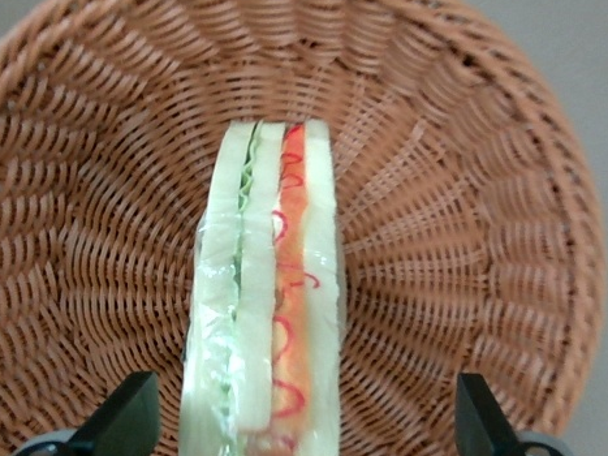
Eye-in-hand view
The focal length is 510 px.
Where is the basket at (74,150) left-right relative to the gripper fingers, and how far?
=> left 11.7 centimetres
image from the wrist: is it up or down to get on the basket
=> up
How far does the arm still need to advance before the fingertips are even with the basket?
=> 8.9 centimetres
